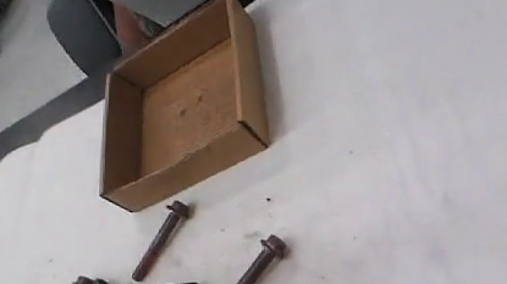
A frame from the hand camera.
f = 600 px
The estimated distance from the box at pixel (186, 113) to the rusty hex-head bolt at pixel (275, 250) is 0.197 meters.
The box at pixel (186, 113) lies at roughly 0.553 meters from the camera.
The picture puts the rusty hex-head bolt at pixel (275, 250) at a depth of 0.408 meters.
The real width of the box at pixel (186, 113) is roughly 0.163 meters.
